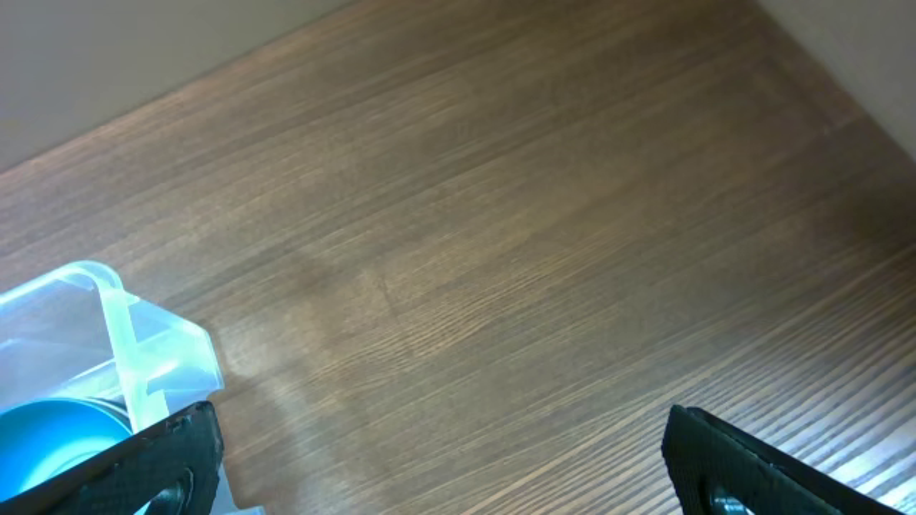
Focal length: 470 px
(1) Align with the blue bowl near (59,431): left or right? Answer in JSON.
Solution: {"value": "left"}
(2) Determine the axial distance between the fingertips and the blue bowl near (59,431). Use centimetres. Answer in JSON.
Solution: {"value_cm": 18.9}
